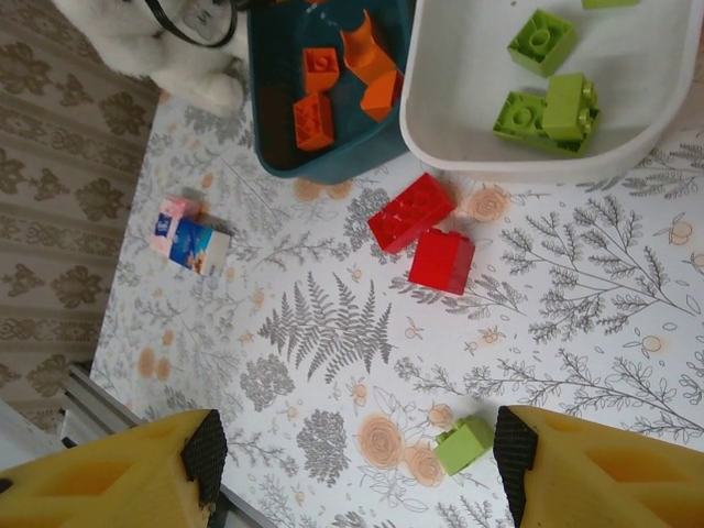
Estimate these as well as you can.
Is the end effector positioned to the left of the red lego at pixel (424, 204)?
(a) No (b) Yes
Answer: (b)
Would the orange lego at pixel (311, 110) be close enough for the gripper if its fingertips can move just 200 millimeters?
(a) Yes (b) No
Answer: (b)
Would the gripper's fingertips pass the red lego at pixel (424, 204) on a forward move of 100 millimeters?
(a) No (b) Yes
Answer: (a)
In the picture, does the path from the orange lego at pixel (311, 110) to the red lego at pixel (424, 204) go down or up?
(a) up (b) down
Answer: (b)
